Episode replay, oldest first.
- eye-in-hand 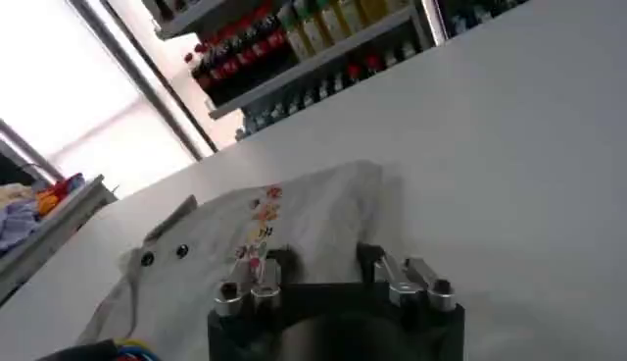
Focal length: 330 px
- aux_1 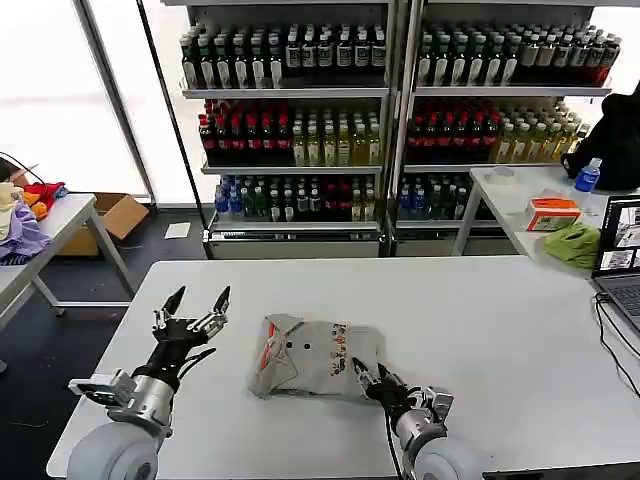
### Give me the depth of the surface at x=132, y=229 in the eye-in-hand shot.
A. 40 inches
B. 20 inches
B

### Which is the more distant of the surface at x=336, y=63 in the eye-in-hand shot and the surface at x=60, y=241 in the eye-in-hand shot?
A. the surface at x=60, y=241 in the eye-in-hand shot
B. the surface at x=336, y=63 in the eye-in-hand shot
B

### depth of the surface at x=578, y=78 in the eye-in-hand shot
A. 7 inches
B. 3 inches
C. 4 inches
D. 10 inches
D

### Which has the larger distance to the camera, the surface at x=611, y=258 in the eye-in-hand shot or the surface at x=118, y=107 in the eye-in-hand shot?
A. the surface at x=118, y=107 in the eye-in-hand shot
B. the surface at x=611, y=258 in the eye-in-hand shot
A

